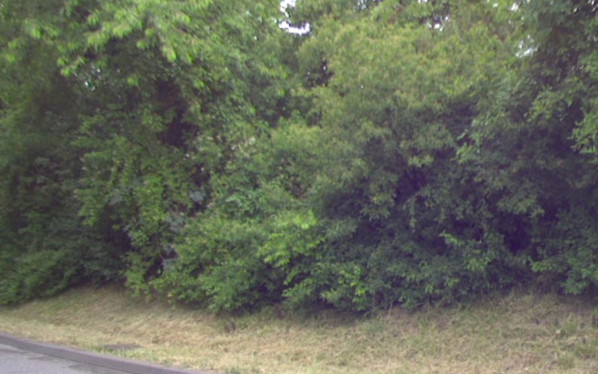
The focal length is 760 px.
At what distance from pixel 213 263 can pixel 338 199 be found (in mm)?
3085

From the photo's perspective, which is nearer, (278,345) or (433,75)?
(433,75)

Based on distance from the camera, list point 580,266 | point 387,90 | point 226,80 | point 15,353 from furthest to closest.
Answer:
point 226,80 > point 15,353 > point 387,90 > point 580,266

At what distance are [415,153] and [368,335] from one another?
2.38 meters

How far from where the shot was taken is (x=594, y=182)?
7628 mm

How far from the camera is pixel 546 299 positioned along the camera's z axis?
8.28 metres

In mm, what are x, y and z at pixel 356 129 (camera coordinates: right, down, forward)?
(717, -668, 9144)

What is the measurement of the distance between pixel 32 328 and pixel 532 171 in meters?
10.2

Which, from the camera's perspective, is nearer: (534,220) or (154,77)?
(534,220)

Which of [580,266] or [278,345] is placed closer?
[580,266]

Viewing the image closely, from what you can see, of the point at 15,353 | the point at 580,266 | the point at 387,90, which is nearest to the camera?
the point at 580,266

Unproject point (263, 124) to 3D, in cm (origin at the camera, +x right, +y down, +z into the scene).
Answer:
(-63, -113, 1452)

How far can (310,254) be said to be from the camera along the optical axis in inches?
418

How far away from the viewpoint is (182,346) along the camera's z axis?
38.3 feet

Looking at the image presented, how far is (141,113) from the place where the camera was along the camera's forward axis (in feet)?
43.8

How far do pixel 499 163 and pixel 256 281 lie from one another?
4.53 metres

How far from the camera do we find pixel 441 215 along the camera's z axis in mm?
9592

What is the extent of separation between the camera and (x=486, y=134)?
803cm

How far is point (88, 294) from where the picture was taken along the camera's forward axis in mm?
17551

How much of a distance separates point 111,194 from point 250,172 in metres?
2.40

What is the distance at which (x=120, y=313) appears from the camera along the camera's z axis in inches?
587

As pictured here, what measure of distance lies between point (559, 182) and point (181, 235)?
282 inches

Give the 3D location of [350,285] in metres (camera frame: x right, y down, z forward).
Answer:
(0.70, 1.28, 10.09)
